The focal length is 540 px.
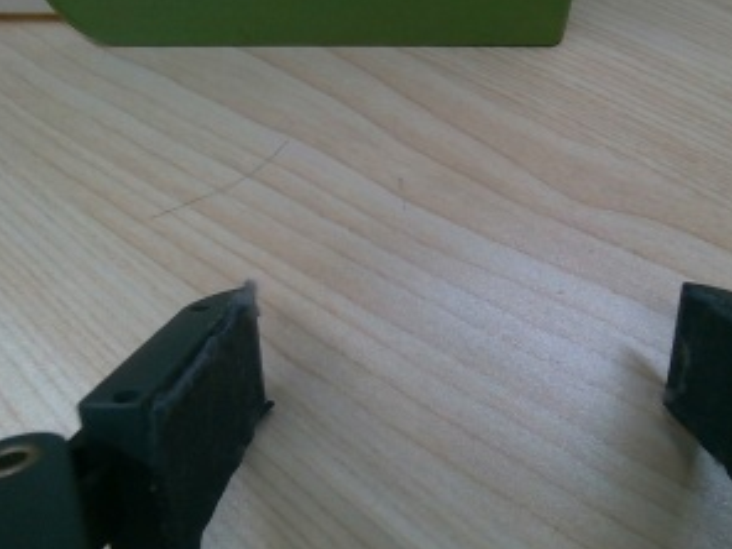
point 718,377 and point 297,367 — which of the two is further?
point 297,367

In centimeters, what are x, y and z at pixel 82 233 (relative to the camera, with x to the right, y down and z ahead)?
(-6.1, -0.9, 12.4)

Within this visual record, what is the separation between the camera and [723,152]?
121 millimetres

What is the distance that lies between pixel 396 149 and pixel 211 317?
6.9 centimetres

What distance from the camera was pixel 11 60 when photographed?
0.155 m

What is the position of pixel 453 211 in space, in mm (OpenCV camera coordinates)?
(20, -14, 119)

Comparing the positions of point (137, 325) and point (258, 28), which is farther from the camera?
point (258, 28)

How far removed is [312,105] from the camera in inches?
5.45

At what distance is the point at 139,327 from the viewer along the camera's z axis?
0.111 metres

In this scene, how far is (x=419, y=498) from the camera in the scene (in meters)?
0.090

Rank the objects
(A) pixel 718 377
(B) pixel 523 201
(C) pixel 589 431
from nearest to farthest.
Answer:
1. (A) pixel 718 377
2. (C) pixel 589 431
3. (B) pixel 523 201

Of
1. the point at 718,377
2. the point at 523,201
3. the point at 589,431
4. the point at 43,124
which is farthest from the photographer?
the point at 43,124

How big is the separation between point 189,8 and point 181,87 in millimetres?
20

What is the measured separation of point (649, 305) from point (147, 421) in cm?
9.2

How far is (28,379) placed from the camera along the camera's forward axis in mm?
108

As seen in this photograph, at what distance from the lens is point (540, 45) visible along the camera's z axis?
0.143 meters

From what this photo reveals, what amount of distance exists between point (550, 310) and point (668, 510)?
0.041 meters

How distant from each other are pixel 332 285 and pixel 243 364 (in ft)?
0.112

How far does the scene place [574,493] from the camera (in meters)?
0.088

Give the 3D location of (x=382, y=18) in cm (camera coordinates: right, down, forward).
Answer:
(0.5, -6.6, 13.9)

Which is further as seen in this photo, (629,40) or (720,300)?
(629,40)

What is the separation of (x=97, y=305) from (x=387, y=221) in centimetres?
6.2

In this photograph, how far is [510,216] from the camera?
11.7 cm
